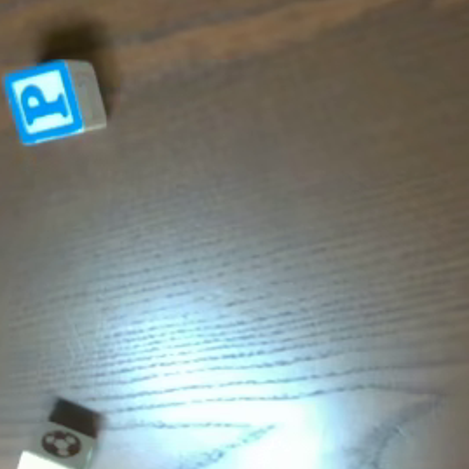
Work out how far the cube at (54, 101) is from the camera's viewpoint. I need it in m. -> Approximately 0.235 metres.
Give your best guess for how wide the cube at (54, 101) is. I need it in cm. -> Approximately 3.8 centimetres.
